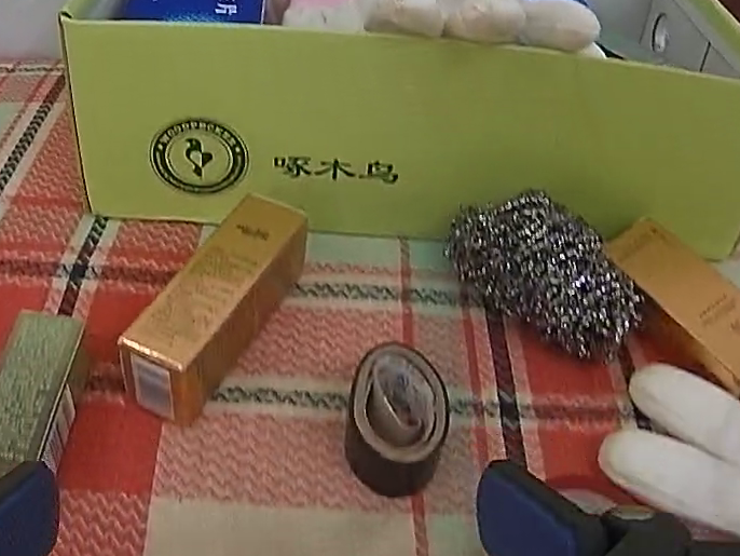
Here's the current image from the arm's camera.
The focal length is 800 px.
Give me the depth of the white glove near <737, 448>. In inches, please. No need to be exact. Depth: 9 inches.
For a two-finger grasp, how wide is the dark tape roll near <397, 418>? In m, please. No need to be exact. Somewhere near 0.03 meters.
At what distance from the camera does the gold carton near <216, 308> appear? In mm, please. It's roughly 247 millimeters from the lens.
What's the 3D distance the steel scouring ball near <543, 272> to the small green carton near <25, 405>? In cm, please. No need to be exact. Around 17 centimeters, point to point.
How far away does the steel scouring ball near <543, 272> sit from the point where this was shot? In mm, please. The camera is 262 millimeters from the steel scouring ball near <543, 272>.
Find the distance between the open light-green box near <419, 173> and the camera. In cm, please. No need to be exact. Depth: 29 centimeters.
